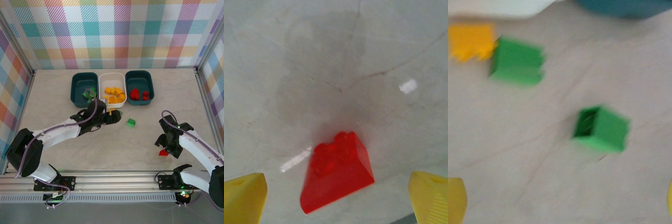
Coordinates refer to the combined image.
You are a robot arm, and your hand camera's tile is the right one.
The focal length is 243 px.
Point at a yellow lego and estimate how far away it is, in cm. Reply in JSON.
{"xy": [471, 41], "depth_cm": 17.8}
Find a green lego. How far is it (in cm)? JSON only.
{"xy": [517, 60], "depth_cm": 19.5}
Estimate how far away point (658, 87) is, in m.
0.31
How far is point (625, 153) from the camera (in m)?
0.26
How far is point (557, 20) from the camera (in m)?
0.24
